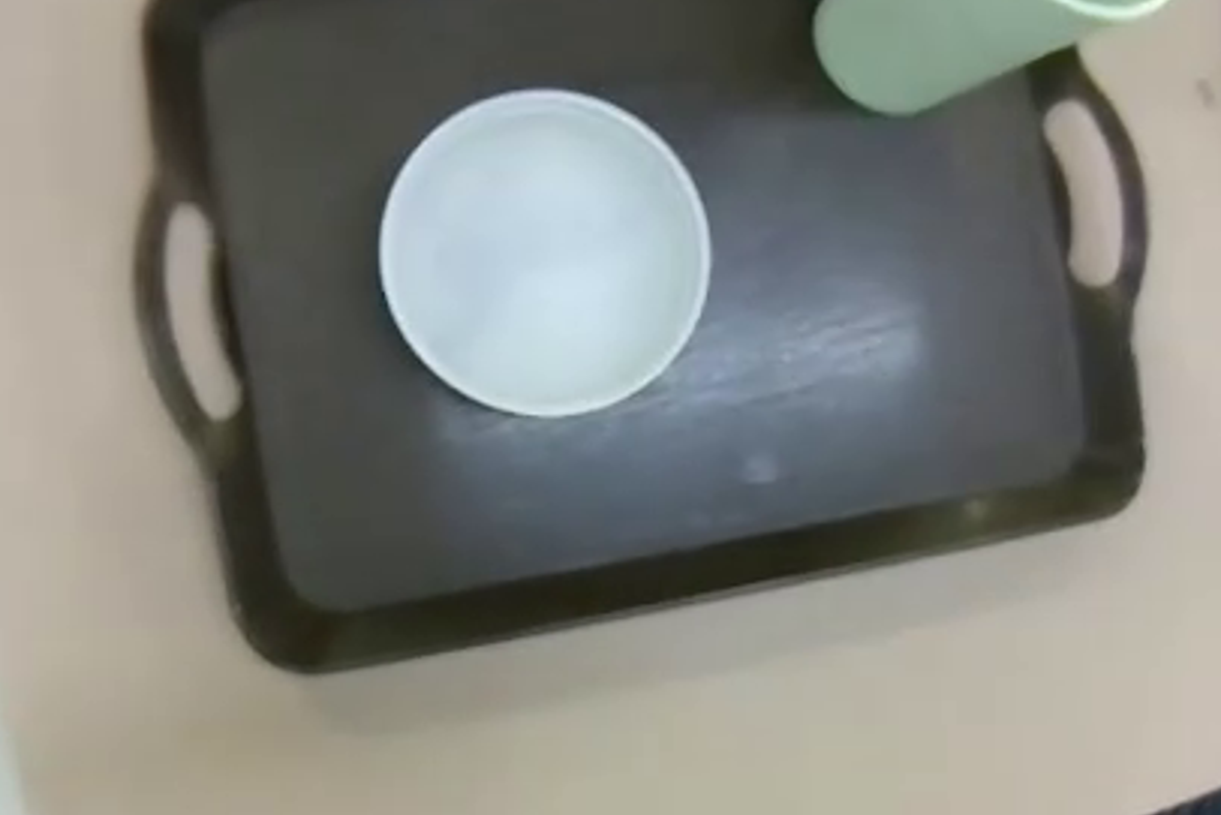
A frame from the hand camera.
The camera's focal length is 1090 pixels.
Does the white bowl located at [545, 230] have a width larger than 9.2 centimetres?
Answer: Yes.
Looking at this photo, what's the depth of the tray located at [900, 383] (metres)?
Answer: I'd estimate 0.471 metres.
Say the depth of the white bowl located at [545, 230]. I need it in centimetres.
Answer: Maybe 41.0 centimetres.
